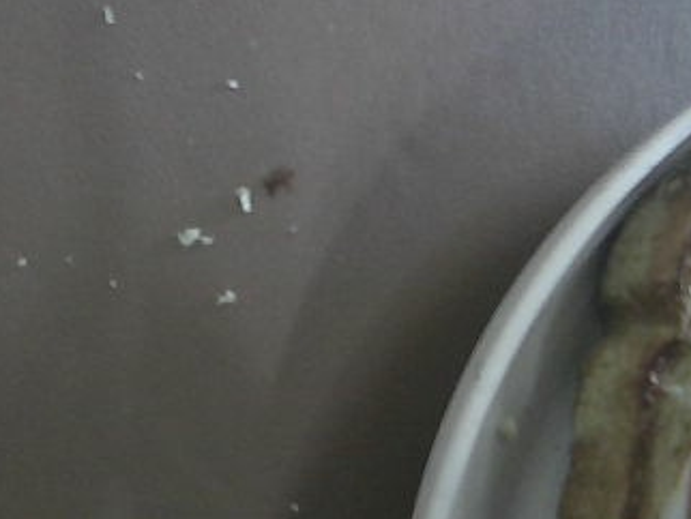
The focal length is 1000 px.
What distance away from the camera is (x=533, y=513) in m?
0.166

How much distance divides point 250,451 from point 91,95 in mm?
58

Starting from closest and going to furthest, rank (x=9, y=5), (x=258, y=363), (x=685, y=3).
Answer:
(x=9, y=5)
(x=258, y=363)
(x=685, y=3)

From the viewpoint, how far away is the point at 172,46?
0.140 meters

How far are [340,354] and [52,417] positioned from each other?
44mm

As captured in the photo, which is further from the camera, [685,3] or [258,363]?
[685,3]

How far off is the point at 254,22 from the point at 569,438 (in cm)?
8.4

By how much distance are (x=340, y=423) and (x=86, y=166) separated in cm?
5.6

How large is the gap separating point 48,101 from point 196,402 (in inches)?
1.90

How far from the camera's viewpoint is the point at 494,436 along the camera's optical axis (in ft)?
0.536

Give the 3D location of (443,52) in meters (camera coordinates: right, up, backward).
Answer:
(0.015, 0.033, -0.156)

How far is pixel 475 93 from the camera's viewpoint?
0.159 m

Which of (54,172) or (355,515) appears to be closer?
(54,172)

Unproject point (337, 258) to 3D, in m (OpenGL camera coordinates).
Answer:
(-0.001, 0.000, -0.154)

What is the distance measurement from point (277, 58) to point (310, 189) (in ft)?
0.066

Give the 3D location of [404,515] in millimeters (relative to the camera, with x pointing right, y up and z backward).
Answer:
(10, -42, -165)

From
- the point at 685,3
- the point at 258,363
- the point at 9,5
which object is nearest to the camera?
the point at 9,5

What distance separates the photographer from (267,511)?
155 millimetres

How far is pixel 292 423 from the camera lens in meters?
0.155

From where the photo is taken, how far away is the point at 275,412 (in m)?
0.153

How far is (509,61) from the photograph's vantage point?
6.34 inches

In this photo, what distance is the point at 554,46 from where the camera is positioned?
0.538ft
